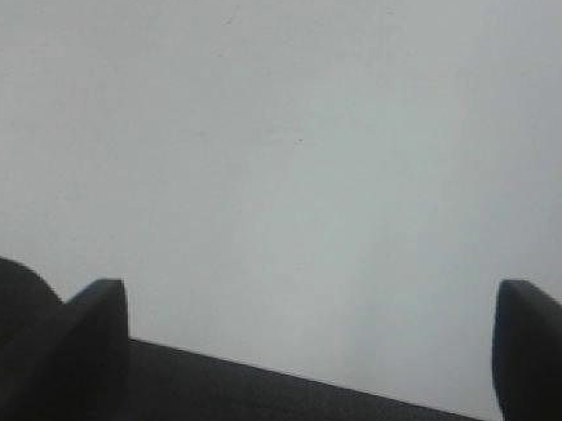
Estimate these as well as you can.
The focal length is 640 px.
Camera distance of the spot at (306, 267)? In cm, please.
36.2

Between the spot at (474, 341) and the spot at (60, 366), which is nearer the lens?
spot at (60, 366)

camera to the spot at (156, 337) distance pls
In cm, please.
35.3

what depth is the spot at (495, 244) at
In cm, please.
36.7

how far away is the spot at (204, 129) from the camera in this shot
In cm, please.
37.5

Check: the spot at (560, 115) nearer than 20 centimetres to camera? Return a boolean.
False

Can you measure the spot at (474, 341) to the spot at (495, 244)? In cm, please.
5.5

